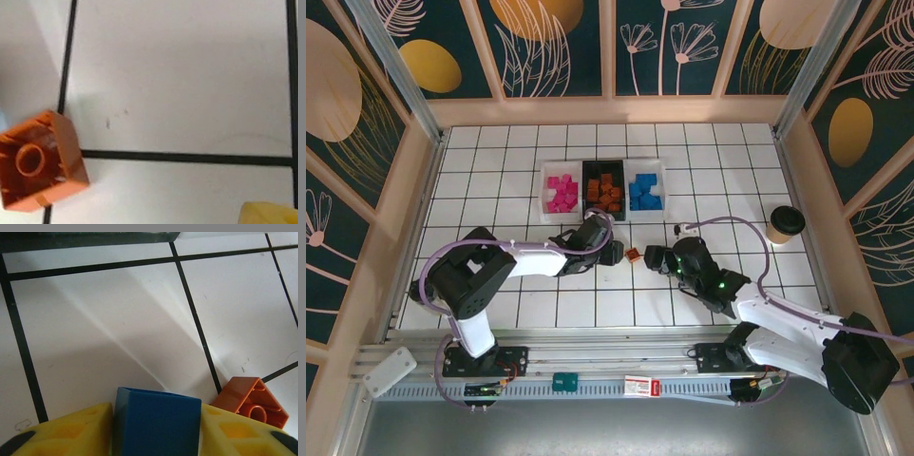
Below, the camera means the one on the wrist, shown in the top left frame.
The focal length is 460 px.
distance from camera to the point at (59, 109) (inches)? That's 8.3 in.
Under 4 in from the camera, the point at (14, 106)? no
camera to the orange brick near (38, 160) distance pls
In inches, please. That's 7.5 in.
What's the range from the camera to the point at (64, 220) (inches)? Somewhere near 7.8 in.
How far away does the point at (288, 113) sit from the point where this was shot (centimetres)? It's about 17.9 cm away.
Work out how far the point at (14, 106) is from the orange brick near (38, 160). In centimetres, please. Around 4.3 cm.
